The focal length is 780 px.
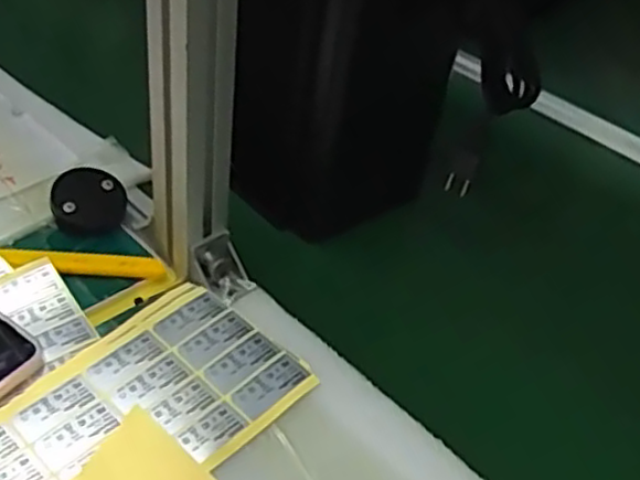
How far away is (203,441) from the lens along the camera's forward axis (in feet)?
1.535

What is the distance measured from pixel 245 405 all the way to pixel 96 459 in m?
0.099

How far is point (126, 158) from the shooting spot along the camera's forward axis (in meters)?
0.666

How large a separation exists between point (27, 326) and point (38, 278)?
0.042m

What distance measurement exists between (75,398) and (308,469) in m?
0.153

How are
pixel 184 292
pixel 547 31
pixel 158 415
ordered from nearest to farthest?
pixel 158 415 → pixel 184 292 → pixel 547 31

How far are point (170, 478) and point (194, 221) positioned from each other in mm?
196

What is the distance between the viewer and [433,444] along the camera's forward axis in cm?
48.3

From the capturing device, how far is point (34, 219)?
0.599 meters

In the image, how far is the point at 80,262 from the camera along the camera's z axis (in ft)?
1.863

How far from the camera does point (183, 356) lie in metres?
0.513

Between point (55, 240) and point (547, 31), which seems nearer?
point (55, 240)

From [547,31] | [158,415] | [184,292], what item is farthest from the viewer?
[547,31]

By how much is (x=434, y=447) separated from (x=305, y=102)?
0.892 ft

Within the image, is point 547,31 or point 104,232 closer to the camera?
point 104,232

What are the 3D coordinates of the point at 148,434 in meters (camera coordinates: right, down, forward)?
(-0.103, 0.116, 0.456)

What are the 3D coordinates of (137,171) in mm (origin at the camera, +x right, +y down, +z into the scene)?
(-159, -59, 666)

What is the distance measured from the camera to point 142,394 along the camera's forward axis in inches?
19.27

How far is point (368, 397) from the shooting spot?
1.648 ft

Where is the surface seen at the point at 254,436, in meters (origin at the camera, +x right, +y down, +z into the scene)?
(-0.041, 0.121, 0.477)

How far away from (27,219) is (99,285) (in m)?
0.089

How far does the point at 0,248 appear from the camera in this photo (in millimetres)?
574

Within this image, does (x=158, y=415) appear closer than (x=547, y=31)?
Yes
